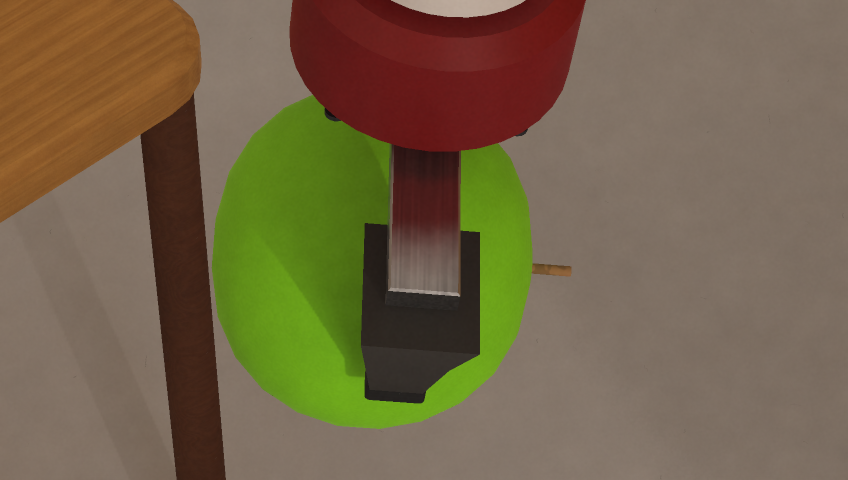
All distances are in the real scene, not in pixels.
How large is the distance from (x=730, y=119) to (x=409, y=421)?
4.205 feet

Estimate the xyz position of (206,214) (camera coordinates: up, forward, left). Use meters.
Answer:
(0.018, 1.794, 0.152)

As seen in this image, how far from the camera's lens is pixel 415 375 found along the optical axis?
55.7 cm

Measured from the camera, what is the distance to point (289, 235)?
1.904 ft

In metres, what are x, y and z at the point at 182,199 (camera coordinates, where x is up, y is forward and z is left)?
(0.020, 1.285, 0.121)

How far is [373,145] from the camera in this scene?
584mm

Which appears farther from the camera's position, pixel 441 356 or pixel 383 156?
pixel 383 156

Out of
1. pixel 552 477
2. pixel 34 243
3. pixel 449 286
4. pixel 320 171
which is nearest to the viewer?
pixel 449 286

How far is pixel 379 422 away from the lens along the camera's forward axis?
604mm

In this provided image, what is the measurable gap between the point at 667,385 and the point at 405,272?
117.8 centimetres

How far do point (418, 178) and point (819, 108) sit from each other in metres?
1.366

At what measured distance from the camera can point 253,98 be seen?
1.876m

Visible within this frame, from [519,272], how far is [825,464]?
107.8 centimetres

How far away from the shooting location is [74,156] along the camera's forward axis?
3.912 ft

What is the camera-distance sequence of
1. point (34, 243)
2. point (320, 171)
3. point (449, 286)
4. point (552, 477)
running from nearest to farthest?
1. point (449, 286)
2. point (320, 171)
3. point (552, 477)
4. point (34, 243)

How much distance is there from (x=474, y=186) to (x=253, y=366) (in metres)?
0.068

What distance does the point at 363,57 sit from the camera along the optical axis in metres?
0.521

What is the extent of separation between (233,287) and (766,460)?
1.090 meters

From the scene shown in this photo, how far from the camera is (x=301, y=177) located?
583 millimetres

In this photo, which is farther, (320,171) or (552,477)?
(552,477)

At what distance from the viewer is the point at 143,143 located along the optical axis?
126.5cm

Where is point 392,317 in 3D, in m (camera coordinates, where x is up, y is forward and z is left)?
(-0.016, 0.524, 0.006)

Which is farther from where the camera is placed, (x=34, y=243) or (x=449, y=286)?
(x=34, y=243)
